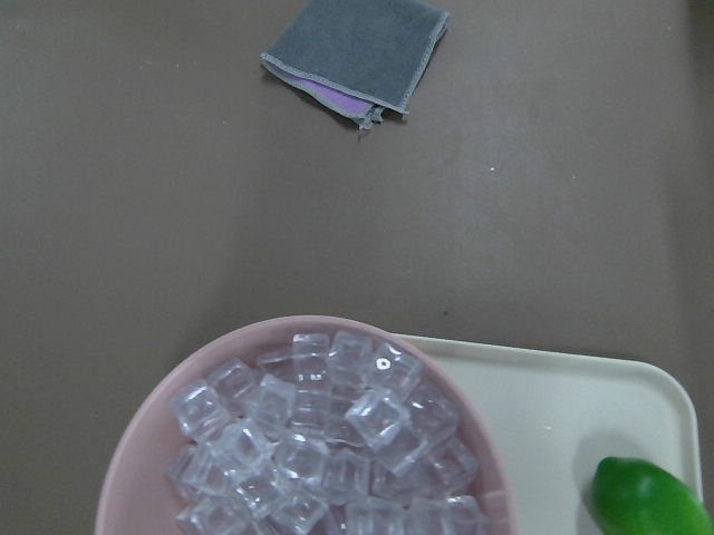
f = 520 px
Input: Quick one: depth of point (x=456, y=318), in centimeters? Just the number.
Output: 36.9
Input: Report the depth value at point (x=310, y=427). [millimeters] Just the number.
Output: 279
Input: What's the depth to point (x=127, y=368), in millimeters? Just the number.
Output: 374
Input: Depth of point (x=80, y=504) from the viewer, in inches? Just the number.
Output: 13.6
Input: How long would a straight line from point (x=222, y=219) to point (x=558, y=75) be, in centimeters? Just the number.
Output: 29.9
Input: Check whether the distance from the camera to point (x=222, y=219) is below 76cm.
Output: Yep.
